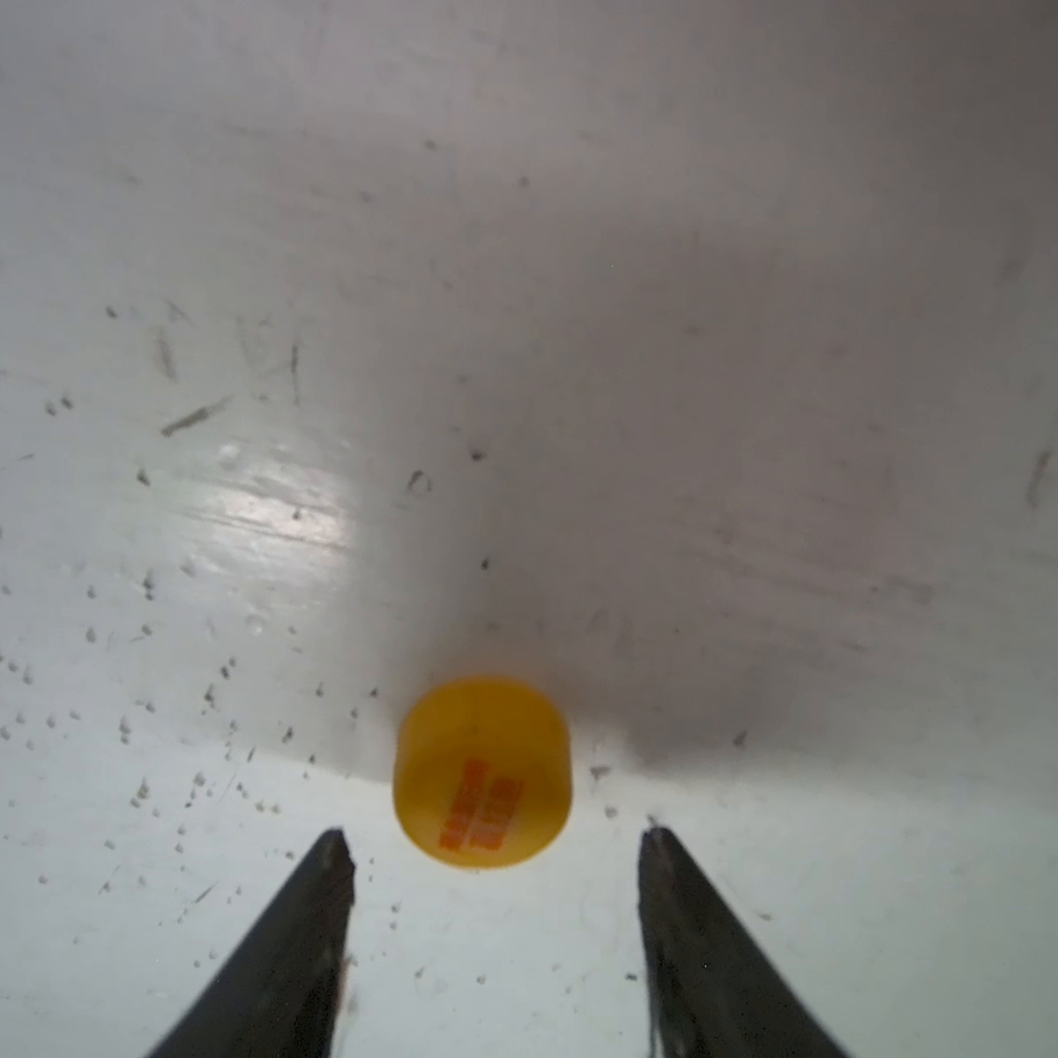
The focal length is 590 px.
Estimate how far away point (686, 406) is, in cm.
8.2
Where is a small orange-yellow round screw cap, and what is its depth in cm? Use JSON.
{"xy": [480, 743], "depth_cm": 9.2}
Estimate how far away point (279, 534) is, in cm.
8.9
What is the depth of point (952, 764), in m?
0.11
